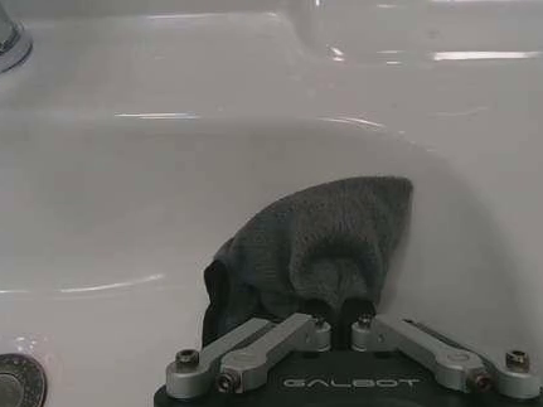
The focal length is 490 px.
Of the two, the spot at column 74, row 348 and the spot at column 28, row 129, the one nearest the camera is the spot at column 28, row 129.
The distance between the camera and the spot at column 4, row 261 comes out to 319 mm.
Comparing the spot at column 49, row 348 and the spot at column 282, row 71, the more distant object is the spot at column 49, row 348.
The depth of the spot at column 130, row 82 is 273 mm.
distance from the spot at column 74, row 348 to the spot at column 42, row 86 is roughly 156 mm
